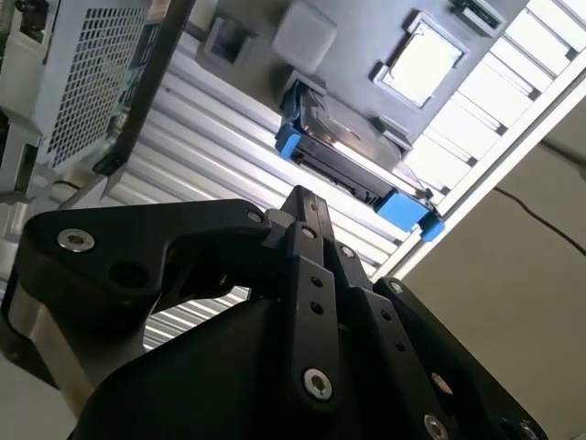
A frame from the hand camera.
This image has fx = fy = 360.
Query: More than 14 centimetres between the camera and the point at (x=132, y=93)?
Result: Yes
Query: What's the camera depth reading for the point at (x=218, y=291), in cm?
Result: 10.3
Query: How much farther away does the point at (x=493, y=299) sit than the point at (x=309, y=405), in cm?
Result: 145.4
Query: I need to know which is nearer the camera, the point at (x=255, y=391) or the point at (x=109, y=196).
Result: point at (x=255, y=391)
